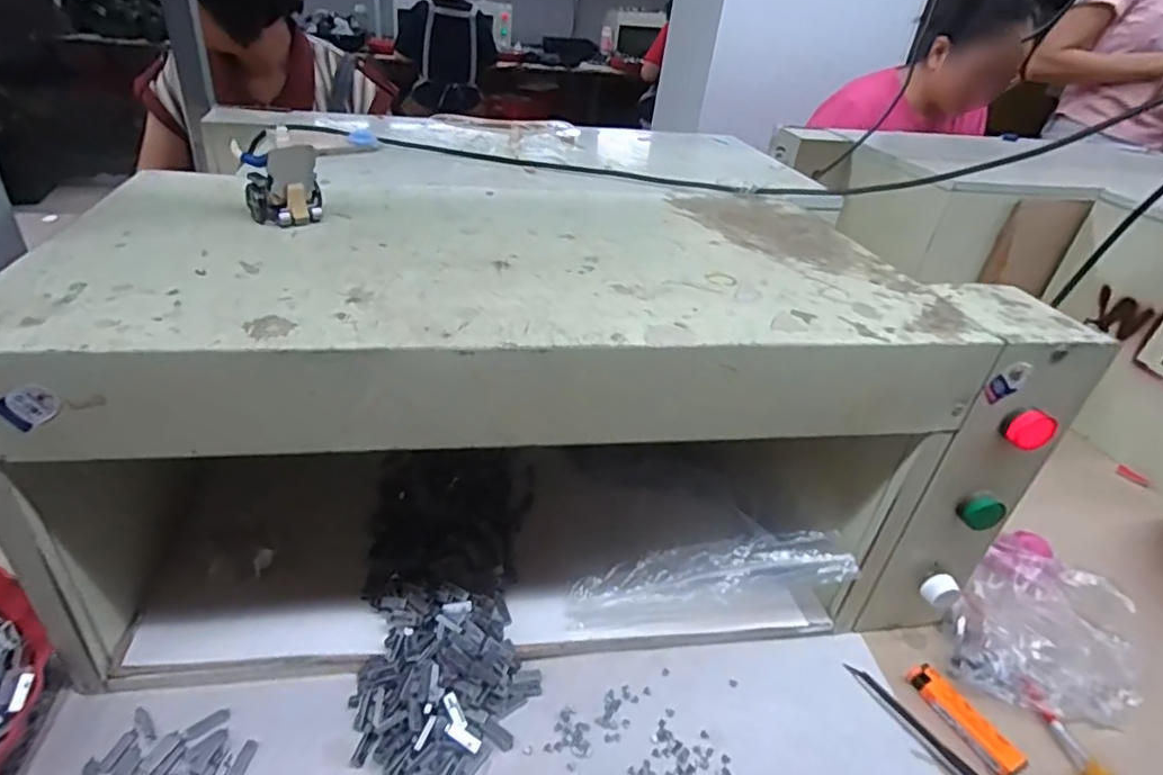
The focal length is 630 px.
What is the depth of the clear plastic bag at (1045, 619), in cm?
49.2
